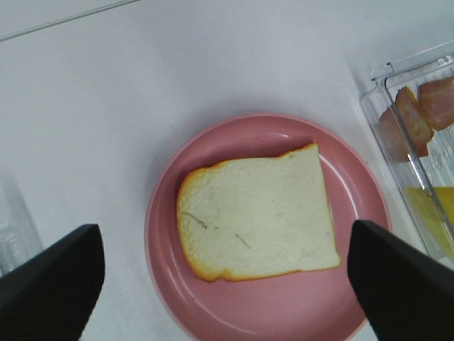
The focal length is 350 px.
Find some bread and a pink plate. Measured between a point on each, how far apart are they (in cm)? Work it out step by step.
Bread: pixel (254, 217), depth ≈ 29.7 cm
Pink plate: pixel (313, 305), depth ≈ 31.2 cm
Offset across the image ≈ 9.6 cm
Depth offset = 31.2 − 29.7 = 1.5 cm
Distance = √(offset across the image² + depth offset²) = √(9.6² + 1.5²) = 9.7 cm
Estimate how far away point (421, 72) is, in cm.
36.0
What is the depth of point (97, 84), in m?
0.319
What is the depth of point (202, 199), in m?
0.294
